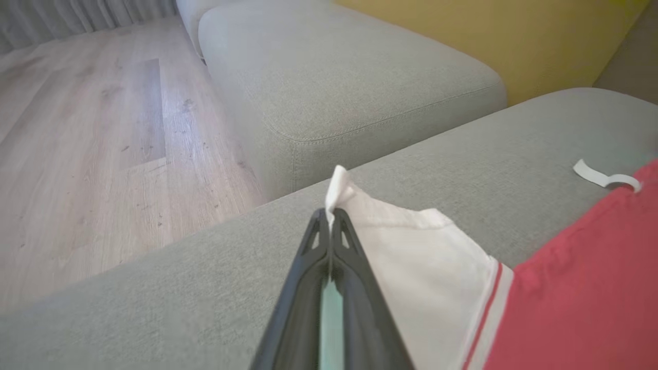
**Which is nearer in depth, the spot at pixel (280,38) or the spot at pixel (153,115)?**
the spot at pixel (280,38)

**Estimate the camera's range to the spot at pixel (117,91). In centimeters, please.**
132.4 centimeters

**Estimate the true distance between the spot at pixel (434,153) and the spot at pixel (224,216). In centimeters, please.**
60.6 centimeters

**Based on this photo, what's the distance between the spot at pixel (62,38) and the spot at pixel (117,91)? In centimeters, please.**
190.1 centimeters

